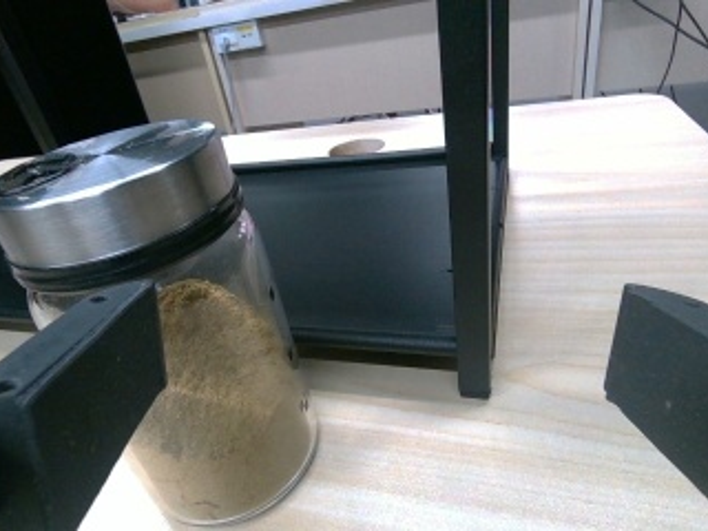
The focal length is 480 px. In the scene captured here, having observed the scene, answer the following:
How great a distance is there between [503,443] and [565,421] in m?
0.02

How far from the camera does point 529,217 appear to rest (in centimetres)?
21.1

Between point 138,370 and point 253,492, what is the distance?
0.06 meters

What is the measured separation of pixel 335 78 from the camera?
132.4 cm

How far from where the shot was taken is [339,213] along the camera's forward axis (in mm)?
216

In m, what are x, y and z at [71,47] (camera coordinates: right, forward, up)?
(-0.756, 1.256, 0.584)

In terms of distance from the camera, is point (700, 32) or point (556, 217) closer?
point (556, 217)

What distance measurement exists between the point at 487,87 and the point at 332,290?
3.61 inches

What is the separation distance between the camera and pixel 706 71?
3.674 ft

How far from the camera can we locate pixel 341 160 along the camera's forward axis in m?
0.27

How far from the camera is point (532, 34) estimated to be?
114.5 cm

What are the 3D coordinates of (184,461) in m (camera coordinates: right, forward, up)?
(-0.035, 0.097, -0.040)

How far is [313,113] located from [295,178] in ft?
3.94

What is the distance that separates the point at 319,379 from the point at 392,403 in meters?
0.02

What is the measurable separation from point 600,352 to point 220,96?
146.7 centimetres

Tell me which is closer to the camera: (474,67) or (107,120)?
(474,67)

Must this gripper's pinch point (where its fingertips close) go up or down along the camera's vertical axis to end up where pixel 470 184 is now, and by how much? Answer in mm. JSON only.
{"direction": "up", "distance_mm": 23}

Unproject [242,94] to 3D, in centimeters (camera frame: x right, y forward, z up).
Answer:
(-33.1, 141.1, 50.7)

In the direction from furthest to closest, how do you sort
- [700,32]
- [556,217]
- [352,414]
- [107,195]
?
[700,32]
[556,217]
[352,414]
[107,195]

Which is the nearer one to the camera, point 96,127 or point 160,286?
point 160,286

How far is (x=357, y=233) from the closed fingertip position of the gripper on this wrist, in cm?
8.6

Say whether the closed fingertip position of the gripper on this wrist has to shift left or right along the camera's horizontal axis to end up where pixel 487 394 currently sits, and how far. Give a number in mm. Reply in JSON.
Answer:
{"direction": "right", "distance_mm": 30}

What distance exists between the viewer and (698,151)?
0.797ft

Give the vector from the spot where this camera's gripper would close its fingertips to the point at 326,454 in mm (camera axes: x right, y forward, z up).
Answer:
(-12, 9, -41)

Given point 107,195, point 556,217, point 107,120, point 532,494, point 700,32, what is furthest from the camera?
point 107,120

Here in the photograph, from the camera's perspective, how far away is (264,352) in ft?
0.33

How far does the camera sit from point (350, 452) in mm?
121
